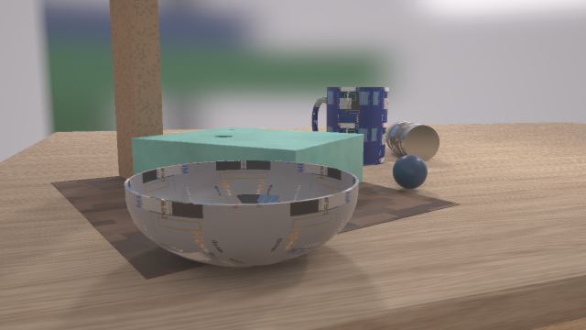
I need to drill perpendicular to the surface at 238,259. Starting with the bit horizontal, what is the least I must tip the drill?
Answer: Around 52 deg
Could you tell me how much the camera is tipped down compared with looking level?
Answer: Around 9 deg
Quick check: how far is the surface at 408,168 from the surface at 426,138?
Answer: Around 0.252 m
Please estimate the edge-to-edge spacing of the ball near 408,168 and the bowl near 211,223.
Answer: Around 0.172 m
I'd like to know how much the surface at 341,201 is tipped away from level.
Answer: Around 88 deg
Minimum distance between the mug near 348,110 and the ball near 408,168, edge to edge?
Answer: Around 0.150 m
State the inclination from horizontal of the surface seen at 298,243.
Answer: Around 56 deg
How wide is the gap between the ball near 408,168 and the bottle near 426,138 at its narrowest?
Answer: Around 0.200 m
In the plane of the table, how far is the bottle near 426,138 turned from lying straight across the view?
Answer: Around 86 deg
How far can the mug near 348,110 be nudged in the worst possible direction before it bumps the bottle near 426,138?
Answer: Around 0.031 m
